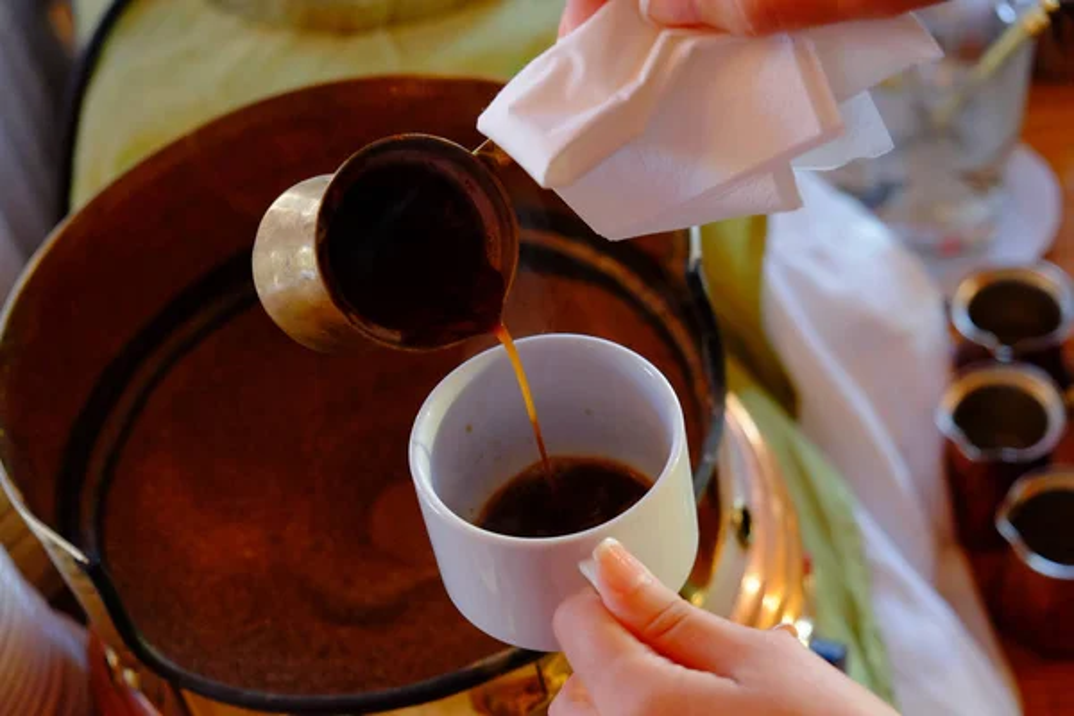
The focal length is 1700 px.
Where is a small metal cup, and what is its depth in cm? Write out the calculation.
Position in the image: (314, 217)
Opposite edges: (260, 298), (509, 161)
Size in the image = √((509 - 260)² + (298 - 161)²) = 284 px
Physical size ≈ 8.0 cm
Depth = focal length · physical size / size in the image = 1700 · 8.0 / 284 = 47.9 cm
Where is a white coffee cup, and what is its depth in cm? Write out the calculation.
Position in the image: (503, 446)
Opposite edges: (457, 604), (636, 353)
Size in the image = √((636 - 457)² + (604 - 353)²) = 308 px
Physical size ≈ 8.7 cm
Depth = focal length · physical size / size in the image = 1700 · 8.7 / 308 = 48.0 cm
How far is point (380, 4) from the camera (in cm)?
72.1
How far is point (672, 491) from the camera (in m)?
0.44
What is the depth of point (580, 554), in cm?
43.3
